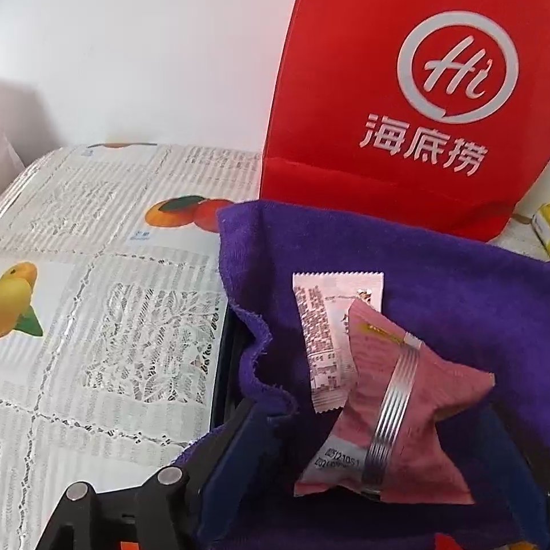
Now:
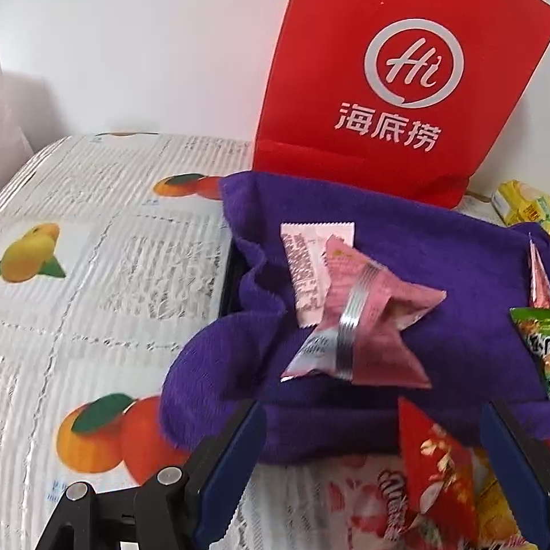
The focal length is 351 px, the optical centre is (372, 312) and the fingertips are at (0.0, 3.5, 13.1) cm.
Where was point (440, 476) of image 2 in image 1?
out of view
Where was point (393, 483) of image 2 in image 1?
out of view
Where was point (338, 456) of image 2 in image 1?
out of view
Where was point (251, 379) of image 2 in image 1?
[256, 499]
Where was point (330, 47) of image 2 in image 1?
[354, 44]
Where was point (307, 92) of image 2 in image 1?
[326, 101]
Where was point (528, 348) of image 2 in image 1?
out of view
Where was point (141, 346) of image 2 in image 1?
[126, 437]
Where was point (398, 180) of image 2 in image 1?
[435, 209]
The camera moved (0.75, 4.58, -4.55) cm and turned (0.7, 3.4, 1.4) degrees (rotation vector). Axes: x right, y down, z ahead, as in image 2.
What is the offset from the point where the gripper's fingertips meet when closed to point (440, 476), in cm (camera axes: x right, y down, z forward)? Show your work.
In image 1: out of view, so can't triangulate
Depth by eye ≈ 12.8 cm
Right of the camera ≈ 2.7 cm
Down from the camera ≈ 6.6 cm
Offset = (right, down, depth) − fingertips = (2.7, 6.6, 12.8) − (0.0, 3.5, 13.1) = (2.7, 3.1, -0.3) cm
Between the fingers? no
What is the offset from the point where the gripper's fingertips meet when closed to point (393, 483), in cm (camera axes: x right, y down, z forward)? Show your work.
In image 1: out of view, so can't triangulate
Depth by eye ≈ 16.4 cm
Right of the camera ≈ 1.0 cm
Down from the camera ≈ 8.7 cm
Offset = (right, down, depth) − fingertips = (1.0, 8.7, 16.4) − (0.0, 3.5, 13.1) = (1.0, 5.2, 3.3) cm
Between the fingers? no
